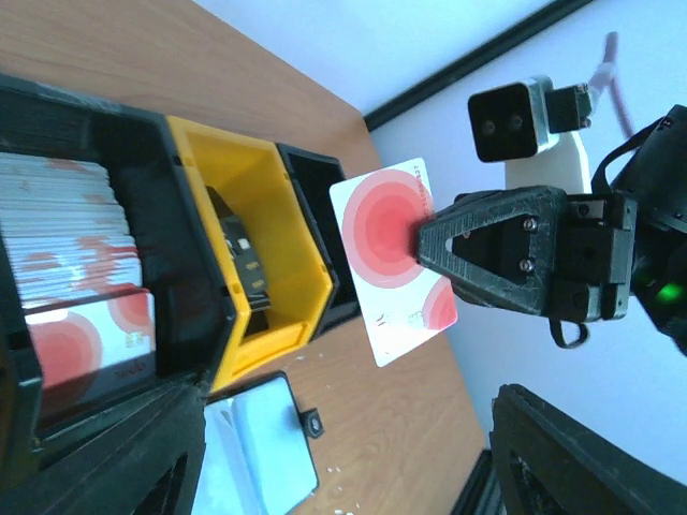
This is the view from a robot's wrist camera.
the white card near (406, 300) L-R distance from jaws - Right: 3 cm
the white card near (406, 300) along-axis offset from the jaw tips - 10 cm
the yellow bin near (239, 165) left-right relation to gripper - Left
depth at the yellow bin - 37 cm
